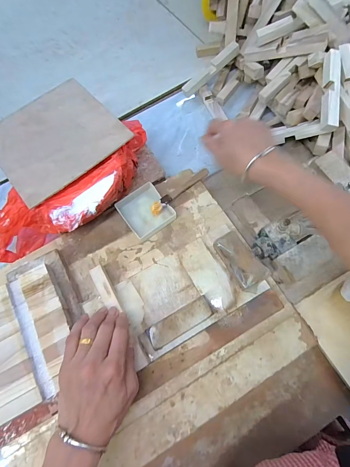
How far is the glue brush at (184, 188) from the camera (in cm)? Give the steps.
Edges: (151, 212), (206, 168)
Physical size parallel to the image plane ≈ 11.5 cm
Size in the image = √((206 - 151)² + (212 - 168)²) = 70 px
Focal length ≈ 260 px
Distance = focal length × physical size / size in the image = 260 × 11.5 / 70 = 42.7 cm
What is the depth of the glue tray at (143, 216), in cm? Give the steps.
Edges: (132, 192), (160, 230)
Physical size parallel to the image plane ≈ 7.7 cm
Size in the image = √((160 - 132)² + (230 - 192)²) = 47 px
Distance = focal length × physical size / size in the image = 260 × 7.7 / 47 = 42.6 cm
